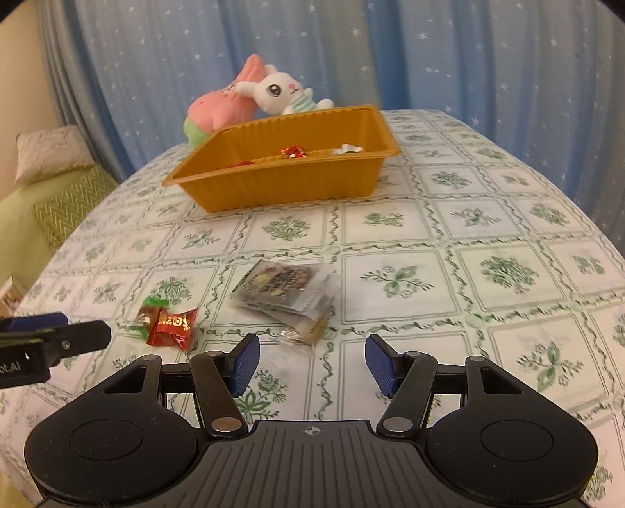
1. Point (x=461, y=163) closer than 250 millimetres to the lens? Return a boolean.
False
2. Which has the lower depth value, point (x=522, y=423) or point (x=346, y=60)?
Point (x=522, y=423).
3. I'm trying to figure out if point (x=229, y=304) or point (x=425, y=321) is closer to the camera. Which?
Point (x=425, y=321).
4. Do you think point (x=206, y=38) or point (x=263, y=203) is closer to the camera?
Point (x=263, y=203).
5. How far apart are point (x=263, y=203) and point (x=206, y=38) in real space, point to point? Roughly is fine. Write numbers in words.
Eight hundred thirty-one millimetres.
